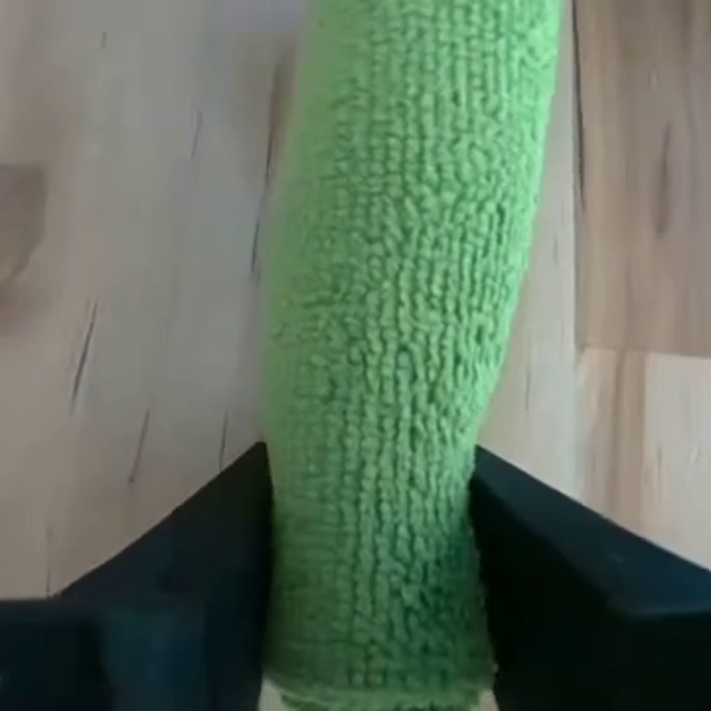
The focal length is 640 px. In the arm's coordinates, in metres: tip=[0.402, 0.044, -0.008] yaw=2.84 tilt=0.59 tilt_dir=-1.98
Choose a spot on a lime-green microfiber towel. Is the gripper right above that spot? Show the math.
Lime-green microfiber towel: at (397, 253)
Spot straight below the gripper: (370, 467)
Error right in the picture ≈ -0.001 m
Error up in the picture ≈ 0.028 m
Picture right, in the arm's axes = (cos(yaw), sin(yaw)) = (cos(2.84), sin(2.84)) = (-0.955, 0.297)
Picture up, in the arm's axes = (-sin(yaw), cos(yaw)) = (-0.297, -0.955)
Move = error right × picture right + error up × picture up = -0.001 × (-0.955, 0.297) + 0.028 × (-0.297, -0.955) = (-0.007, -0.027) m
Target = tip + move = (0.402, 0.044) + (-0.007, -0.027) = (0.395, 0.017) m
Distance to move = √((-0.007)² + (-0.027)²) = 0.028 m
Lined up (within 0.02 m)? 0.028 ≥ 0.02, so no
